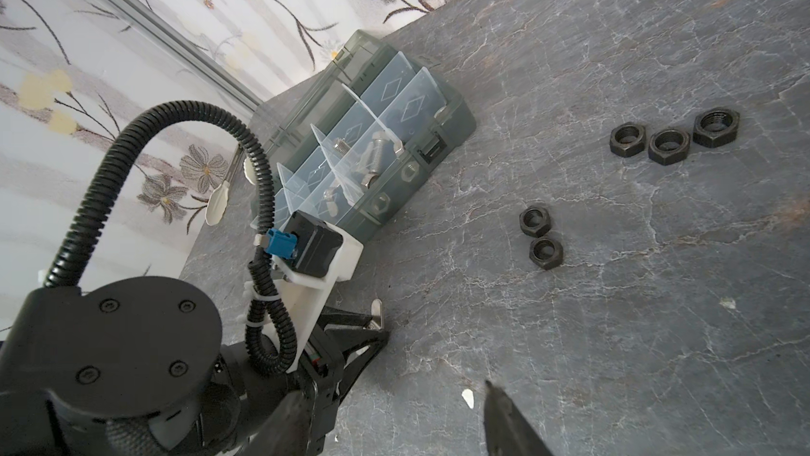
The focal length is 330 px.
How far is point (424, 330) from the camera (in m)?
0.29
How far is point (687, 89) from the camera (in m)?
0.24
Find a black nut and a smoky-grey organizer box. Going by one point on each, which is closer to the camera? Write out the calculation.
Black nut: pixel (716, 122), depth ≈ 21.4 cm
Smoky-grey organizer box: pixel (376, 124), depth ≈ 36.0 cm
Comparison: 21.4 < 36.0
Closer: black nut
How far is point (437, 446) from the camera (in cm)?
24.2
